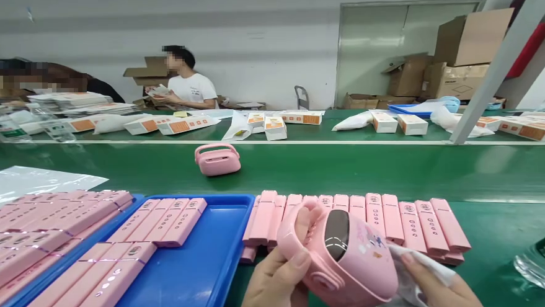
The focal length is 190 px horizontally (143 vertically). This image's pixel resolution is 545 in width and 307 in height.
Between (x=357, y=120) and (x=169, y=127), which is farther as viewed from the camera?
(x=169, y=127)

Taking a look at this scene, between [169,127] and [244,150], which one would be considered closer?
[244,150]

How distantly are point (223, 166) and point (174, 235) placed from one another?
0.271 metres

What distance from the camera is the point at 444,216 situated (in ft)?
0.970

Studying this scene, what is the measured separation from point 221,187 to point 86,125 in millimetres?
1031

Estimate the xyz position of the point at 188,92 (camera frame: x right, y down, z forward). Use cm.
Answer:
(-72.5, -72.0, 193.3)

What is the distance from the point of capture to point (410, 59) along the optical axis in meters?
2.298

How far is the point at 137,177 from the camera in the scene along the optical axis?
1.509 meters

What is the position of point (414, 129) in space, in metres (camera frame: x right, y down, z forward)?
(0.638, -0.147, 0.781)

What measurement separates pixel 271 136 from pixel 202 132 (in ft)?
1.596

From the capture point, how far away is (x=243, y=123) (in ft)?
3.168

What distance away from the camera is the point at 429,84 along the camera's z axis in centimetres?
235.6

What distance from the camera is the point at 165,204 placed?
446 millimetres

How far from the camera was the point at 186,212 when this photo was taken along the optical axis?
0.413m

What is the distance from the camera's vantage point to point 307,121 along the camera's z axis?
1.055 metres

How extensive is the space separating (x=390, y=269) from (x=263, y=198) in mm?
245

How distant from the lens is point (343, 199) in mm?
368

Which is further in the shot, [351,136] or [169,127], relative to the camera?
[169,127]

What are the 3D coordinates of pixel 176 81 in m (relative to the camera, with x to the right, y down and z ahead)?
(-0.799, -0.820, 1.876)

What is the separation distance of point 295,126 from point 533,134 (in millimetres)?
1091

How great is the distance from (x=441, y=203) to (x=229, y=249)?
0.398 meters
